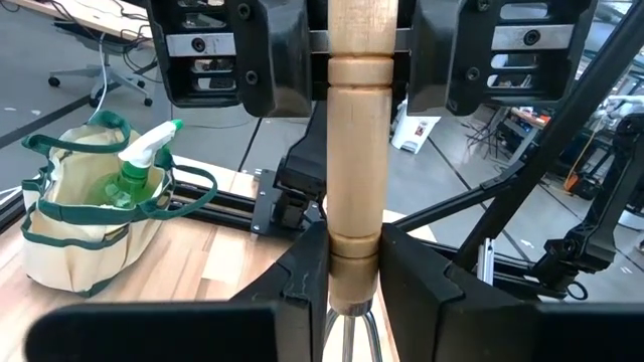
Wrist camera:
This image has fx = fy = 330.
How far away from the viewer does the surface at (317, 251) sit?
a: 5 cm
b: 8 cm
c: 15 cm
b

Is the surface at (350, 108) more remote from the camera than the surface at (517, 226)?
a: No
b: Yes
a

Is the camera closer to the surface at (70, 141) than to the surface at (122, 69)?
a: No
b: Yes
b

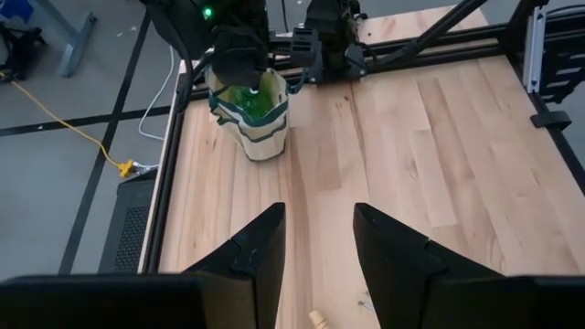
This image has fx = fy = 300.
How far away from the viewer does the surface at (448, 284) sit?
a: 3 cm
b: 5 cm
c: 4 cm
b

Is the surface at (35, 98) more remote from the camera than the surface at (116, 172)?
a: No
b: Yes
b

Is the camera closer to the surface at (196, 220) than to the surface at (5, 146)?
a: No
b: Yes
b

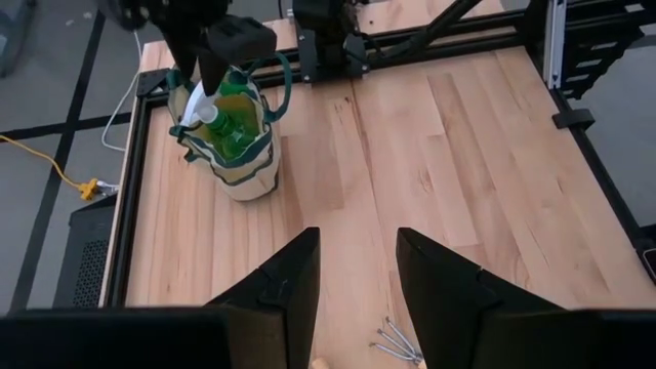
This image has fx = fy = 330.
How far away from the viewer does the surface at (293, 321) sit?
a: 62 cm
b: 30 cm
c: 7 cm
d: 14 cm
c

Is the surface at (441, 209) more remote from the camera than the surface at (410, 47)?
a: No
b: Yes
a

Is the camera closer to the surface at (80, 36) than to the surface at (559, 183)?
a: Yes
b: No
b

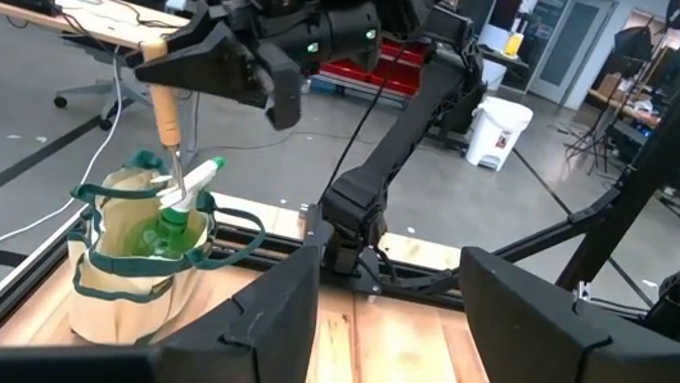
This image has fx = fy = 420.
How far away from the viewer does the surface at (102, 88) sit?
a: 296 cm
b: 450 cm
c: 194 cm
a

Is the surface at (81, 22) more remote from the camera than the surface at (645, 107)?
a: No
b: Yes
a

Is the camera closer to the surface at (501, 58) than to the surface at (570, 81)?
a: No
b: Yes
b

